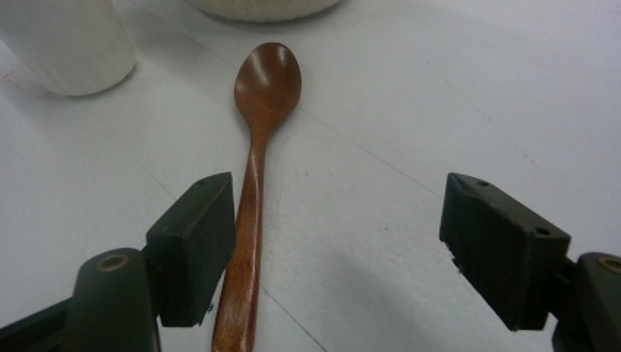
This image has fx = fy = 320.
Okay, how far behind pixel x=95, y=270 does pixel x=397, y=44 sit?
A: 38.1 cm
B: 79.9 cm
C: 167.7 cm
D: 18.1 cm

D

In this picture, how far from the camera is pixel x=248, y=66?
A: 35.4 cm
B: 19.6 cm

B

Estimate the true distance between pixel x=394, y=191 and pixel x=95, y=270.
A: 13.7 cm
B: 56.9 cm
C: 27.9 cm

A

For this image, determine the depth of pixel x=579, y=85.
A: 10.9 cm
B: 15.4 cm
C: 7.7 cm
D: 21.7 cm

D

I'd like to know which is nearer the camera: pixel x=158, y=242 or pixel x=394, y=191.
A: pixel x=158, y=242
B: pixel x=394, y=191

A

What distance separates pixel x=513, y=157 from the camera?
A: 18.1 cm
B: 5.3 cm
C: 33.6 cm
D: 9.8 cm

A

